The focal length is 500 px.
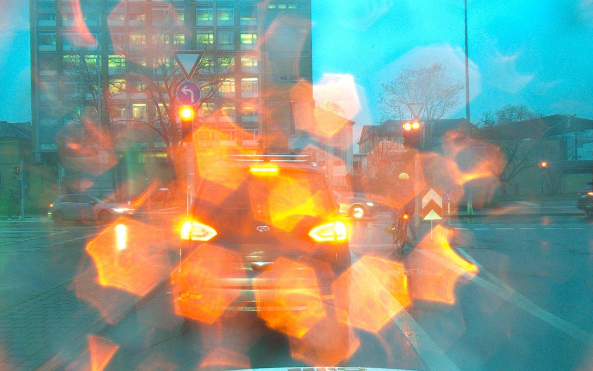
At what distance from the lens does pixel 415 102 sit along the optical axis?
612 inches

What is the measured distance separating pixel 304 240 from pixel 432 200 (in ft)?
27.5

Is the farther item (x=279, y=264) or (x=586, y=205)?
(x=586, y=205)

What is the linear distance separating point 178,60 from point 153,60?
23.8 inches

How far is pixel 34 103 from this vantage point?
76.3 meters

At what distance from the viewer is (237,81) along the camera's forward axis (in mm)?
12766

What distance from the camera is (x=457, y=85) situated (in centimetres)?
1513

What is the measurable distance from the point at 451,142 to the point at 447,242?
7.79 ft

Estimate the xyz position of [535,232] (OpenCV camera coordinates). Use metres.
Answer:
(6.78, 1.39, 14.44)

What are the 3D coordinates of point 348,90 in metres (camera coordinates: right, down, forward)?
(1.49, -2.77, 15.81)

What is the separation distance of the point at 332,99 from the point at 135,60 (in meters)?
6.27

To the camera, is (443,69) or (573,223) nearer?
(443,69)

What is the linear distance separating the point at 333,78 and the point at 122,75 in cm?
649

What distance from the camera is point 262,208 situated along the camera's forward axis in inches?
185

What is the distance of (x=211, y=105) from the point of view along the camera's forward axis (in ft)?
41.5

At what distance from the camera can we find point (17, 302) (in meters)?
6.30

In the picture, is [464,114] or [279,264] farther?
[464,114]

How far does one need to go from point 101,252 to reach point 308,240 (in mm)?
8627

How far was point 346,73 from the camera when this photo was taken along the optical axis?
1559cm

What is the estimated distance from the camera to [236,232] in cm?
472

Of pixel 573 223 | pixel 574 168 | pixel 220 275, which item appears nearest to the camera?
pixel 220 275

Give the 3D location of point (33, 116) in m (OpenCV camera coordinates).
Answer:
(-41.01, -9.61, 76.35)

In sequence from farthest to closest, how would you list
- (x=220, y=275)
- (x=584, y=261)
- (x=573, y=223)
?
(x=573, y=223), (x=584, y=261), (x=220, y=275)
